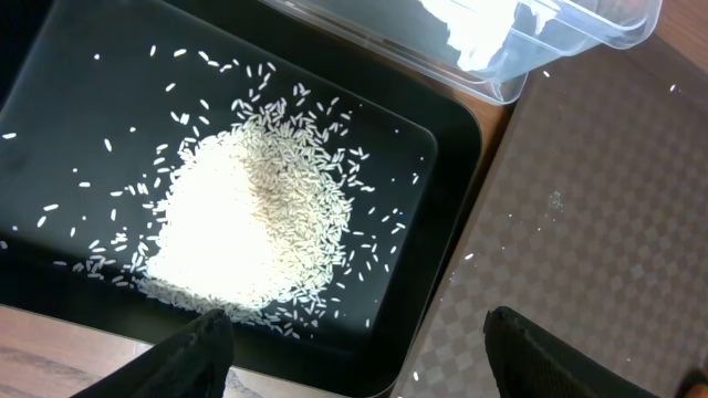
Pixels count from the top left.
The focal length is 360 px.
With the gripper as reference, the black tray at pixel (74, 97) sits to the left.
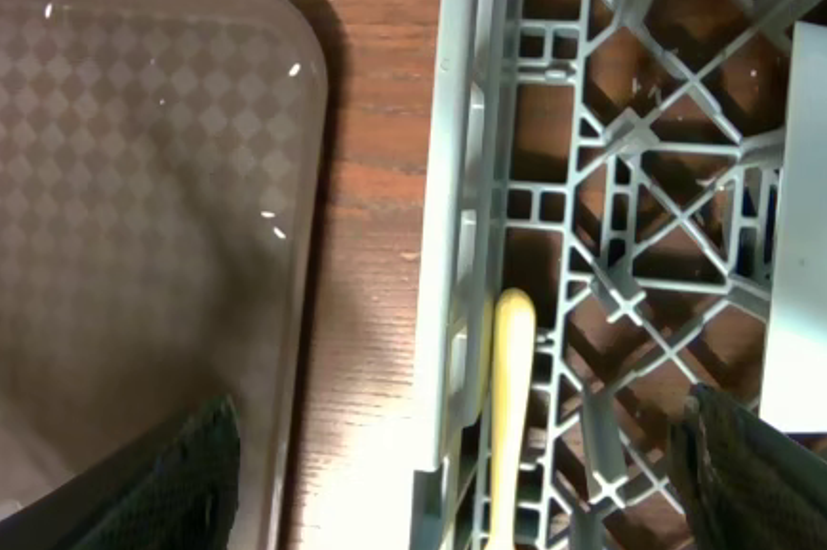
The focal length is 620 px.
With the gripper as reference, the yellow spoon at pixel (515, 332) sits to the right.
